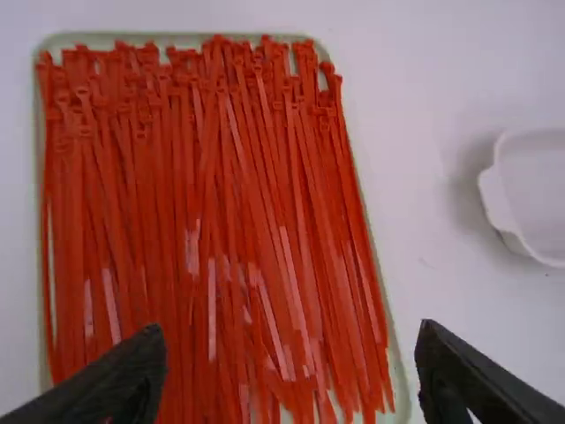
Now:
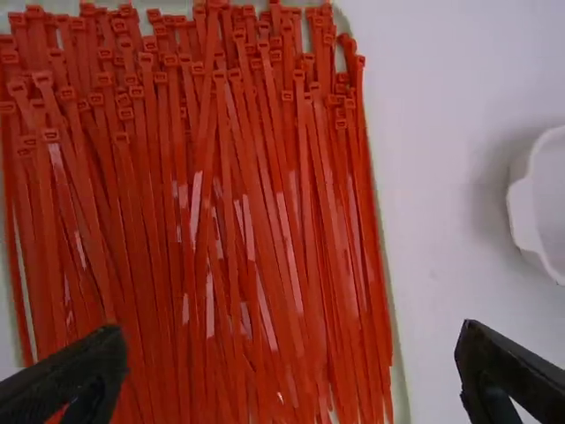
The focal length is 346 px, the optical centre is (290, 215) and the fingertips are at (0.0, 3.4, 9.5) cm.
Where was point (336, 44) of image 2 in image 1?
[318, 70]
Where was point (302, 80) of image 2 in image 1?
[290, 94]
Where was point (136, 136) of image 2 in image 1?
[153, 136]
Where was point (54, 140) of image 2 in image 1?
[87, 136]
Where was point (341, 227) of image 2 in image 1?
[331, 220]
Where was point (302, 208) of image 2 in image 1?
[294, 202]
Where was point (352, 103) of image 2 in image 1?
[334, 112]
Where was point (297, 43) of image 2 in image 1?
[286, 69]
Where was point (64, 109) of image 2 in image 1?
[97, 115]
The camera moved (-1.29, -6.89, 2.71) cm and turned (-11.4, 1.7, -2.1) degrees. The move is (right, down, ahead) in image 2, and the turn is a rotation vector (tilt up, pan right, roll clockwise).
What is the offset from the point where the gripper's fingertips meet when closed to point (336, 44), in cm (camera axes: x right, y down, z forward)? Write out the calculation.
Match in image 1: (318, 70)
Lens distortion: small
With the camera's turn undone = (318, 70) rotated by (11.4, -1.7, 2.1) degrees = (317, -18)
Shift in y = -18 - 44 = -62 px
Pixels from centre = -18 - 215 = -233 px
Depth = (focal length * move down - pixels from centre * move ahead) / shift = (346 * (-6.89) - (-233) * 2.71) / (-62) = (-2383.94 - (-631.43)) / (-62) = -1752.51 / (-62) = 28.3 cm
Right of the camera = (x - centre x) * depth / focal length = (336 - 290) * 28.3 / 346 = 3.8 cm
Down from the camera = (y - centre y) * depth / focal length = (44 - 215) * 28.3 / 346 = -14.0 cm
Offset = (right, down, depth) - fingertips = (3.8, -14.0, 28.3) - (0.0, 3.4, 9.5) = (3.8, -17.4, 18.8) cm
Would the fingertips close on that exact spot? no
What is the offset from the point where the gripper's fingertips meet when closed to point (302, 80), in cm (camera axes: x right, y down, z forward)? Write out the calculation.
Match in image 1: (290, 94)
Lens distortion: small
With the camera's turn undone = (290, 94) rotated by (11.4, -1.7, 2.1) degrees = (285, 10)
Shift in y = 10 - 80 = -70 px
Pixels from centre = 10 - 215 = -205 px
Depth = (focal length * move down - pixels from centre * move ahead) / shift = (346 * (-6.89) - (-205) * 2.71) / (-70) = (-2383.94 - (-555.55)) / (-70) = -1828.39 / (-70) = 26.1 cm
Right of the camera = (x - centre x) * depth / focal length = (302 - 290) * 26.1 / 346 = 0.9 cm
Down from the camera = (y - centre y) * depth / focal length = (80 - 215) * 26.1 / 346 = -10.2 cm
Offset = (right, down, depth) - fingertips = (0.9, -10.2, 26.1) - (0.0, 3.4, 9.5) = (0.9, -13.6, 16.6) cm
Would the fingertips close on that exact spot? no
